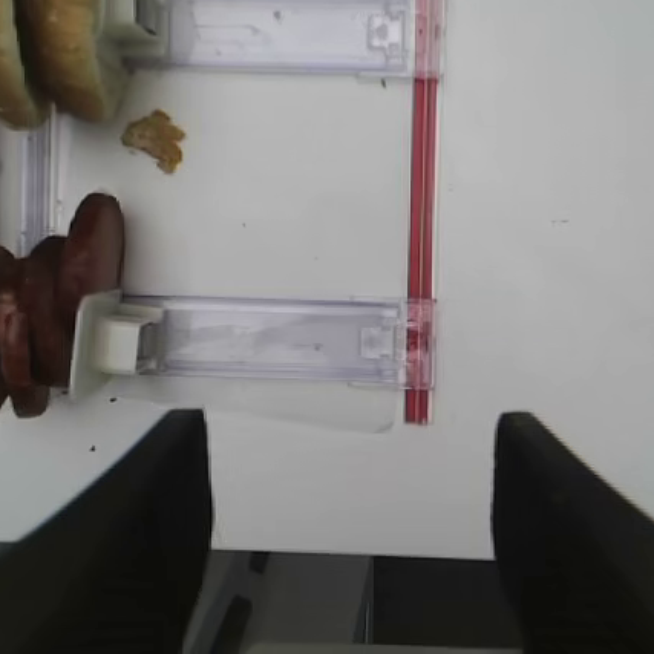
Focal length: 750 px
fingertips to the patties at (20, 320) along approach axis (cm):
14.0
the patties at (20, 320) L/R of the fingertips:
left
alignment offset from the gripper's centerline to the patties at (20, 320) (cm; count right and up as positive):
(-11.6, -4.1)
